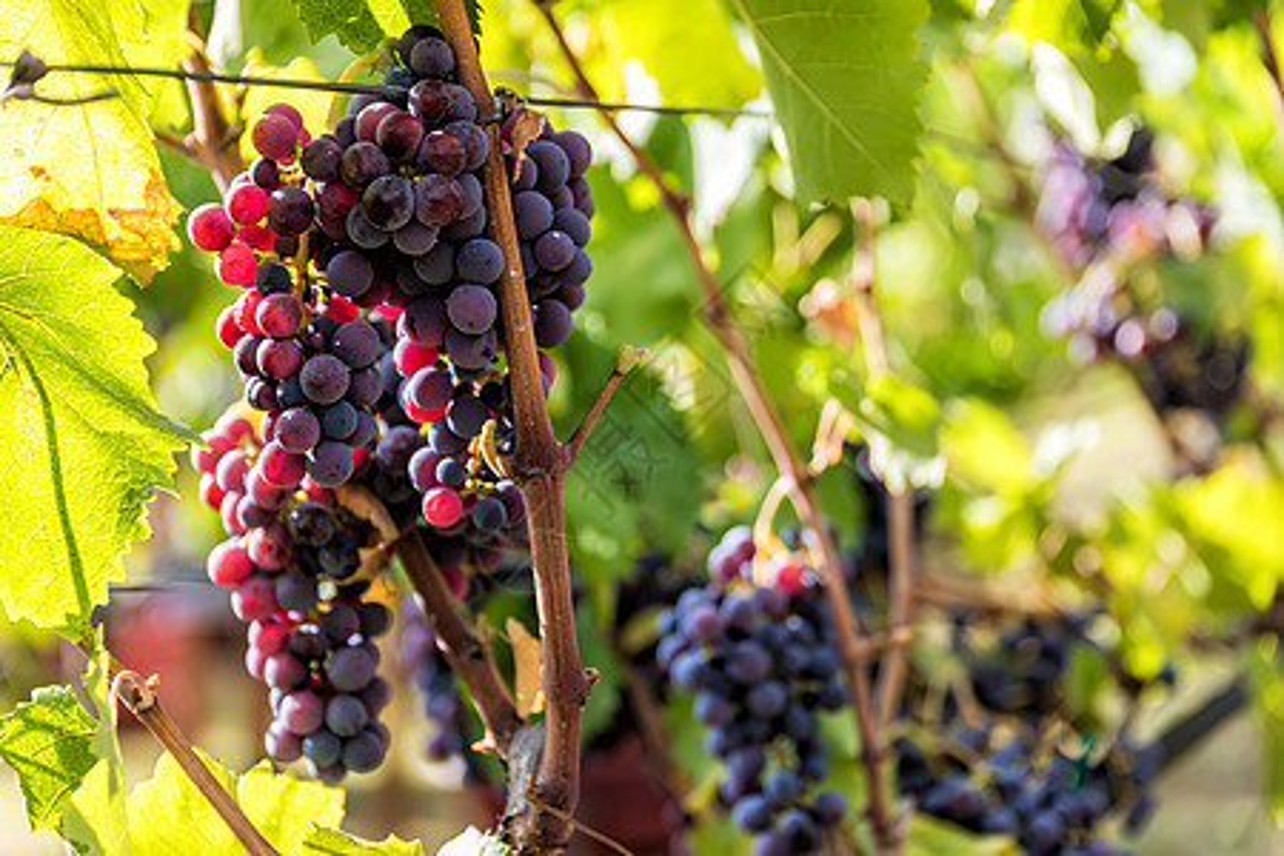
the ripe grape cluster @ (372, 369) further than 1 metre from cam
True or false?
False
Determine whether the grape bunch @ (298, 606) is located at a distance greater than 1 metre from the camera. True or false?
False
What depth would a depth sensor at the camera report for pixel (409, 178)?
0.552 metres
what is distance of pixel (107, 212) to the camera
0.594 metres
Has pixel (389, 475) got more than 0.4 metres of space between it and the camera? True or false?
True
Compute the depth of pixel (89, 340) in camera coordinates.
0.577 metres
